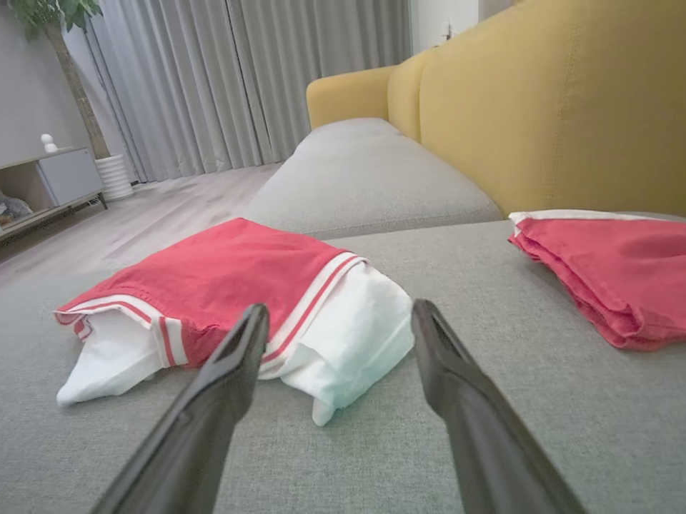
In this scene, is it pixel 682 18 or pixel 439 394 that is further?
pixel 682 18

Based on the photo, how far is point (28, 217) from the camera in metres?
2.145

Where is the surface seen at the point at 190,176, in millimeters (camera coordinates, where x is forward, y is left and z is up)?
(3745, 1606, 843)

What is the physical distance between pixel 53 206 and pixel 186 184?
1134 mm

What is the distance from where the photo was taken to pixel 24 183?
225.5cm

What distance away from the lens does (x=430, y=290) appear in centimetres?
30.8

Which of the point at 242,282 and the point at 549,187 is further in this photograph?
the point at 549,187

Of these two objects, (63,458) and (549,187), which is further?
(549,187)

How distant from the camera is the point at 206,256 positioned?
0.911 ft

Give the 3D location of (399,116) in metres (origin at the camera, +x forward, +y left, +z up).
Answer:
(2.017, -0.308, 0.771)

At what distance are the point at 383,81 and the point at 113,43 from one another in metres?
2.609

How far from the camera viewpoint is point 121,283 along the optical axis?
0.277 metres

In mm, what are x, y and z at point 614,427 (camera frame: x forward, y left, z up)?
(178, -144, -90)

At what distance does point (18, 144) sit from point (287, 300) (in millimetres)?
3215

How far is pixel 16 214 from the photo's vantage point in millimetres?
2178

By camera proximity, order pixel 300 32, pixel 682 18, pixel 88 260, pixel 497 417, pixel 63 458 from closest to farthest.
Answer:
1. pixel 497 417
2. pixel 63 458
3. pixel 682 18
4. pixel 88 260
5. pixel 300 32

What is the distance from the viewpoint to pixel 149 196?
3021mm

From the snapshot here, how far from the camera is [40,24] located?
8.477 feet

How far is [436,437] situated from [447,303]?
0.123 meters

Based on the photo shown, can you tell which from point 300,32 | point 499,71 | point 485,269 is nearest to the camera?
point 485,269

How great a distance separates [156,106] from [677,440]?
13.781ft

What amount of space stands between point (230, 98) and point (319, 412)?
3.817m

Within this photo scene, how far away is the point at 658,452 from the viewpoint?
0.164 meters
